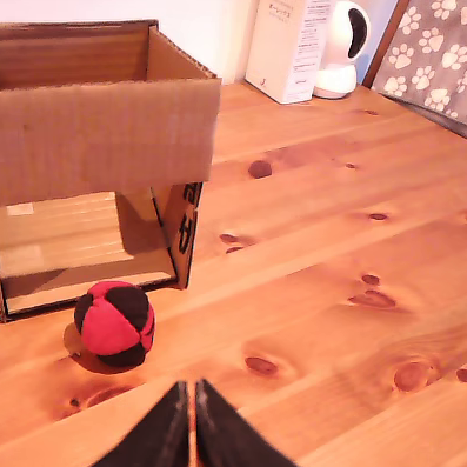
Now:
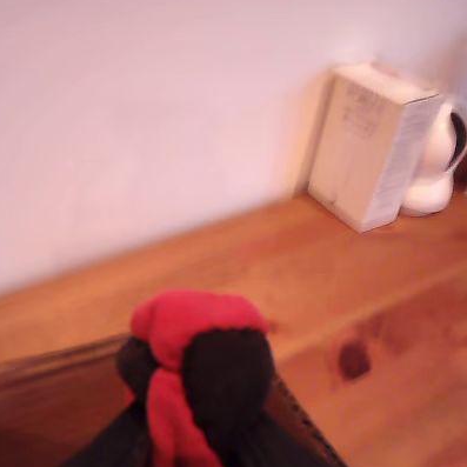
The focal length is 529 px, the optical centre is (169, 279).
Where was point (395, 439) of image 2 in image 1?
[281, 206]
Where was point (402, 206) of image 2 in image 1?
[316, 86]
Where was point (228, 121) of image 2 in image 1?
[177, 2]
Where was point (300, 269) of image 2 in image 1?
[230, 121]
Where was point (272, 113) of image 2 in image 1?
[213, 2]
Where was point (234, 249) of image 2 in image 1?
hidden
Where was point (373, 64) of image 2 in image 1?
out of view
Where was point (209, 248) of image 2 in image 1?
hidden
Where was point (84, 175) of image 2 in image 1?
hidden
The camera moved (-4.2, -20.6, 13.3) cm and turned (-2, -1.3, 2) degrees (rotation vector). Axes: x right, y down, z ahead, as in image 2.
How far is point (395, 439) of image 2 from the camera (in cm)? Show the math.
Same point in image 1: (281, 206)
Lens distortion: small
Without the rotation = (281, 206) rotated by (2, 1.3, -2) degrees = (291, 183)
Shift in y = 183 - 439 = -256 px
Pixels from centre = 183 - 279 = -96 px
Depth = (focal length * move down - pixels from centre * move ahead) / shift = (529 * (-20.6) - (-96) * 13.3) / (-256) = (-10897.4 - (-1276.8)) / (-256) = -9620.6 / (-256) = 37.6 cm
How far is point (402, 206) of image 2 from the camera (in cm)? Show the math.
Same point in image 1: (316, 86)
Lens distortion: small
Without the rotation = (316, 86) rotated by (2, 1.3, -2) degrees = (324, 58)
Shift in y = 58 - 206 = -148 px
Pixels from centre = 58 - 279 = -221 px
Depth = (focal length * move down - pixels from centre * move ahead) / shift = (529 * (-20.6) - (-221) * 13.3) / (-148) = (-10897.4 - (-2939.3)) / (-148) = -7958.1 / (-148) = 53.8 cm
